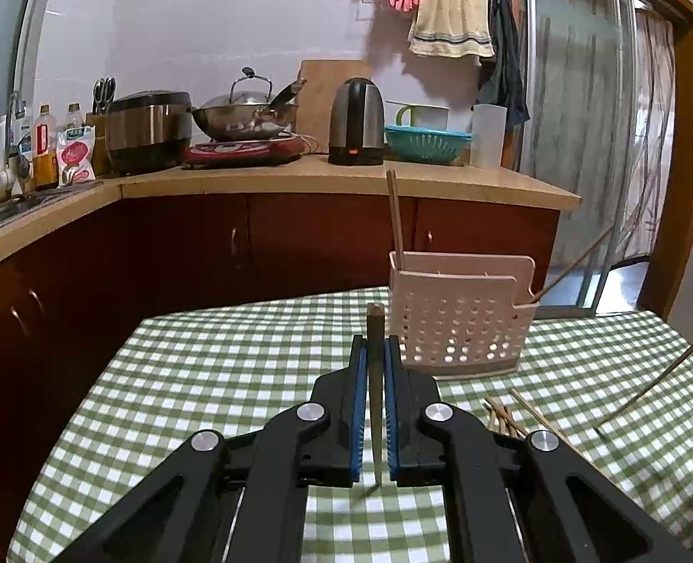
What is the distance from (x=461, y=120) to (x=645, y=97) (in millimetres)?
1381

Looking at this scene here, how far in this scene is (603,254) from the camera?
146.5cm

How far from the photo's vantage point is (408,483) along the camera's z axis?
6.3 cm

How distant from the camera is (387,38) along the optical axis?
38.98 inches

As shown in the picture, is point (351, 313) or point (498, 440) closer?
point (498, 440)

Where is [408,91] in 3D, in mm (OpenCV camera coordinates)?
(214, -690, 1076)

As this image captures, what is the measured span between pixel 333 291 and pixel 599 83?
1.754 metres

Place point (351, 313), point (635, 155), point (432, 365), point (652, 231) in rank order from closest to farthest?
point (432, 365)
point (351, 313)
point (635, 155)
point (652, 231)

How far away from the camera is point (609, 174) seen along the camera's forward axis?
4.304 ft

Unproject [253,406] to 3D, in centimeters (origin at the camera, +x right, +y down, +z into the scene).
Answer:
(-10.7, 14.2, 35.8)

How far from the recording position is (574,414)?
32.2 centimetres

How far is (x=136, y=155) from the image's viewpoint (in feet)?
2.465

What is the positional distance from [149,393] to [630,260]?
98.03 inches

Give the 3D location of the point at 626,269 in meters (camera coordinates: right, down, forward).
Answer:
(1.857, -0.055, 1.686)

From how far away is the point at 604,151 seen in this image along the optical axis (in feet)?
4.333

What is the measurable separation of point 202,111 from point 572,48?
67.81 inches

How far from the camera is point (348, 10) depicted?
945 mm

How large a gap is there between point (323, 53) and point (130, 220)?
86.3 cm

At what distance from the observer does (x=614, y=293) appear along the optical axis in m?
1.739

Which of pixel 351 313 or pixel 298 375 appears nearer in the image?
pixel 298 375

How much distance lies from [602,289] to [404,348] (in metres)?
1.756

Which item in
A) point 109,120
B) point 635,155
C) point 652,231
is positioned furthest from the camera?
point 652,231
